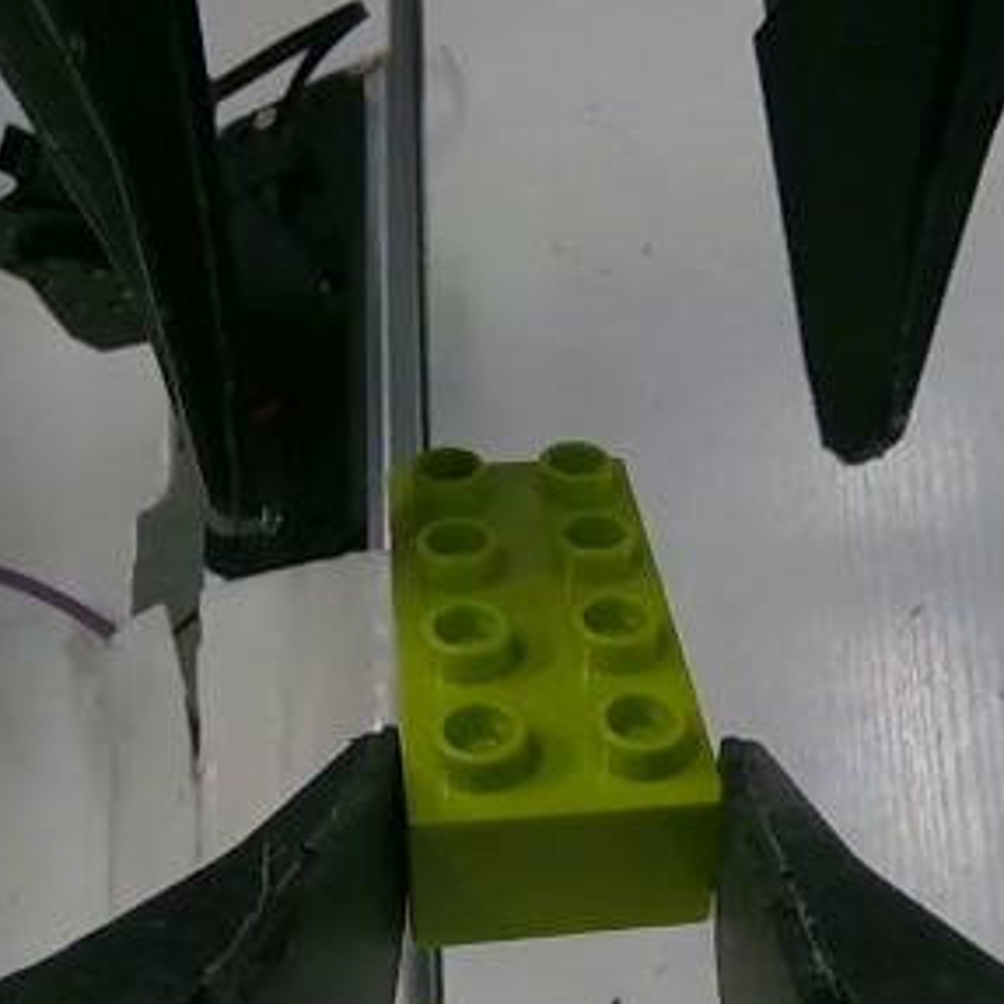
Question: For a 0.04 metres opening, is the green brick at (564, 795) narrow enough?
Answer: Yep.

